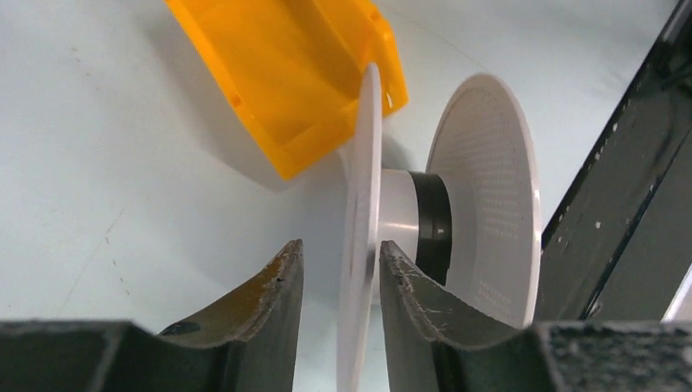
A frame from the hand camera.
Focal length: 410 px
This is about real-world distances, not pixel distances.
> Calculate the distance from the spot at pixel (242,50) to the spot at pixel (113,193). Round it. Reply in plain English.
That's roughly 16 centimeters.
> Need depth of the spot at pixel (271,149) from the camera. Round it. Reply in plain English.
30 centimeters from the camera.
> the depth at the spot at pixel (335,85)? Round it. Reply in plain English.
The camera is 36 centimeters from the spot at pixel (335,85).
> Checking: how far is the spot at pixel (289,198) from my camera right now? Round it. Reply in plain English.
That's 35 centimeters.
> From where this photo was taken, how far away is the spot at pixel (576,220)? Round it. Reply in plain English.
Roughly 36 centimeters from the viewpoint.
